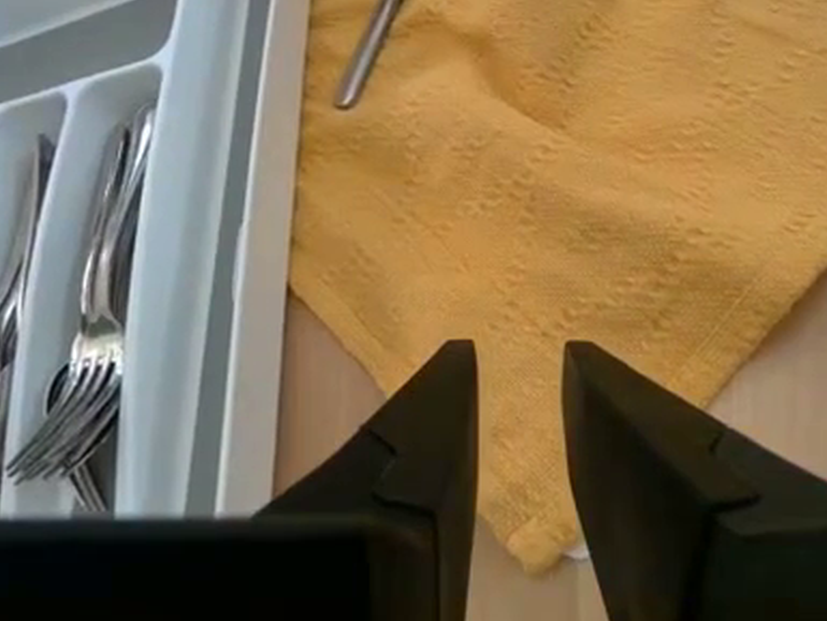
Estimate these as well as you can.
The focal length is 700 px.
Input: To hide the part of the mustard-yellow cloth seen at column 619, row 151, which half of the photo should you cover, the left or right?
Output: right
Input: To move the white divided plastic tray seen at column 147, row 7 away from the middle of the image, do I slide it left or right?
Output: left
